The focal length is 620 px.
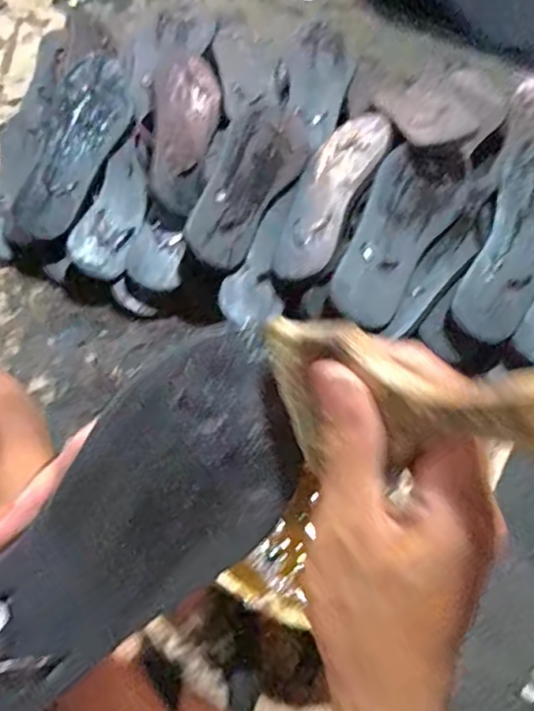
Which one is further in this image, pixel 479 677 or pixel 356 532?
pixel 479 677

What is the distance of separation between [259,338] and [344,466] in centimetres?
8.3

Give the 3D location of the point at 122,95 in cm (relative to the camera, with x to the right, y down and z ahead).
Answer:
(-17.3, -31.1, 73.4)

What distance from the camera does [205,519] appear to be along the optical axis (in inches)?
11.78

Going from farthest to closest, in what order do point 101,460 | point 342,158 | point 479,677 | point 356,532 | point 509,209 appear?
point 342,158
point 509,209
point 479,677
point 101,460
point 356,532

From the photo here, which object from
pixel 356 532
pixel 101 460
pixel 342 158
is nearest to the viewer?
pixel 356 532

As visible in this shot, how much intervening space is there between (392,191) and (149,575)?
49.5 centimetres

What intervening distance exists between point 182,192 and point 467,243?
318 mm

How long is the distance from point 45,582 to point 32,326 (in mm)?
476

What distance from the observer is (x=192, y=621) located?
565 millimetres

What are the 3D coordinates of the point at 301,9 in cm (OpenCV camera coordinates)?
(5.9, -59.5, 104.3)

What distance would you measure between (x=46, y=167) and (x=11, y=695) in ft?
1.925

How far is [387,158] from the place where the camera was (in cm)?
67.3

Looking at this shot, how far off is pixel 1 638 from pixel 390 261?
1.577ft

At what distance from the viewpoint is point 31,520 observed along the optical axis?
0.283 metres

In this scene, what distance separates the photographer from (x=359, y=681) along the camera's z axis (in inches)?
8.97

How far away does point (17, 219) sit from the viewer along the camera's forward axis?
72.3 cm

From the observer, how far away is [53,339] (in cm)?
70.0

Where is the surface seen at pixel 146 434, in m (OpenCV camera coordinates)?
(-0.056, 0.037, 0.289)

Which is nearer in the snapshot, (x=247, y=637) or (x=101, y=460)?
(x=101, y=460)

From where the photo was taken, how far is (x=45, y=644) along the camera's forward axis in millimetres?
285

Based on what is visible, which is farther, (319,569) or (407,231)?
(407,231)

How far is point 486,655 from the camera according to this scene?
1.773 feet
